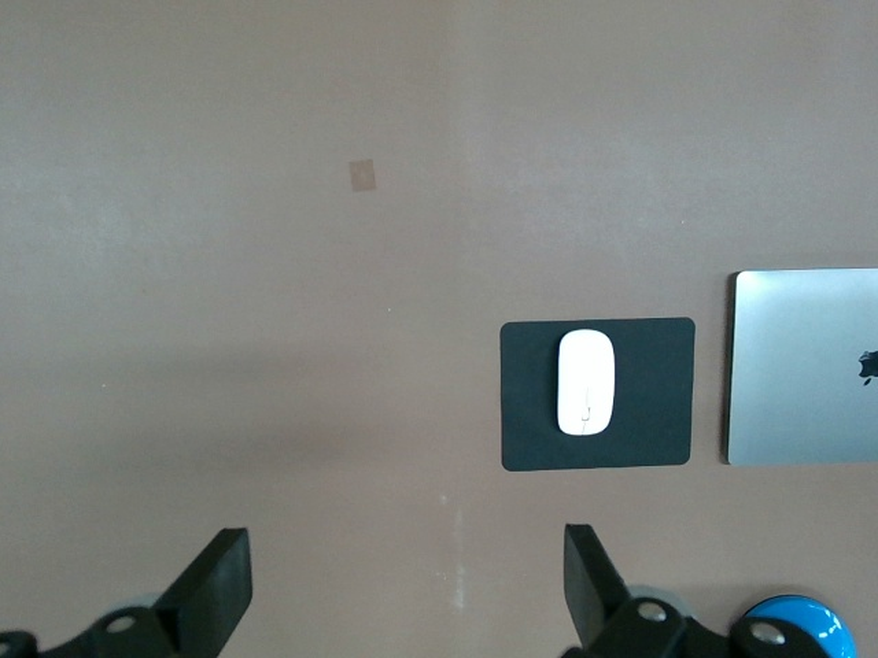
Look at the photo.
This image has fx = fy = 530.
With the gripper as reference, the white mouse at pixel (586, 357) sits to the right.
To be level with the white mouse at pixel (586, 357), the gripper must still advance 39.3 centimetres.
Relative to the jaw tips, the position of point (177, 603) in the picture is lower.
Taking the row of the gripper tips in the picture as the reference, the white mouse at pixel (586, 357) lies above it.
